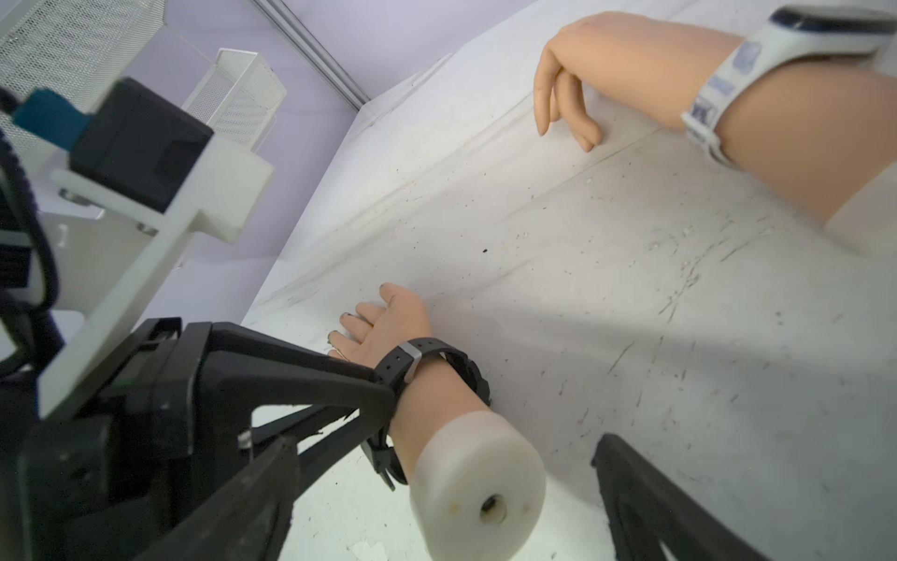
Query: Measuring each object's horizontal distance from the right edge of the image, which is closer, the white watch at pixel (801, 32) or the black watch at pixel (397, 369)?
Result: the white watch
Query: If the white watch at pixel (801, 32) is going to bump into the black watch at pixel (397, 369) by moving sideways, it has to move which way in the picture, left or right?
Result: left
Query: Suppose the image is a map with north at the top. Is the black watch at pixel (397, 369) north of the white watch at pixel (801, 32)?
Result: no
